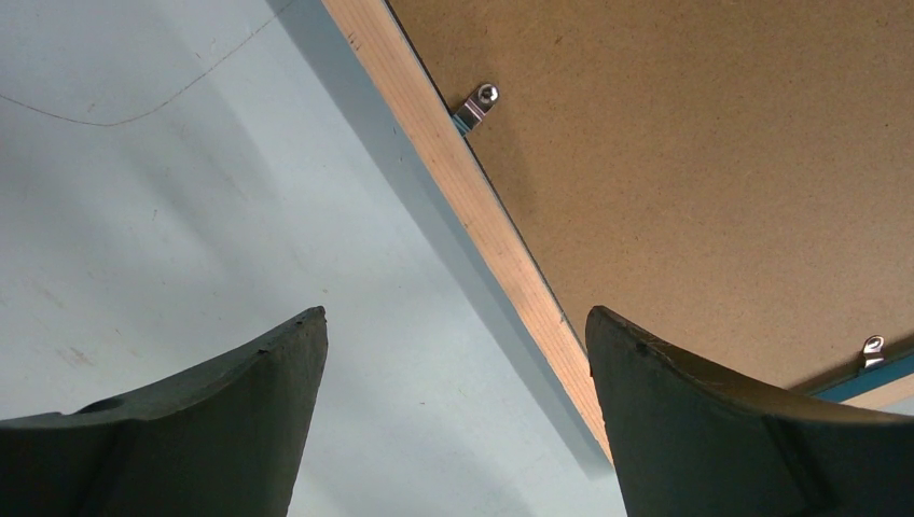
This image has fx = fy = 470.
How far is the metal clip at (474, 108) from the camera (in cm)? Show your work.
Actual size ≈ 1.8 cm
Endpoints: (457, 128), (494, 86)
Size in the image = √((494 - 457)² + (128 - 86)²) = 56 px
Distance from the camera = focal length · actual size / size in the image = 470 · 1.8 / 56 = 15.1 cm
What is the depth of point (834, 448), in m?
0.051
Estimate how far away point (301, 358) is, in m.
0.123
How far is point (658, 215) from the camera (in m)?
0.177
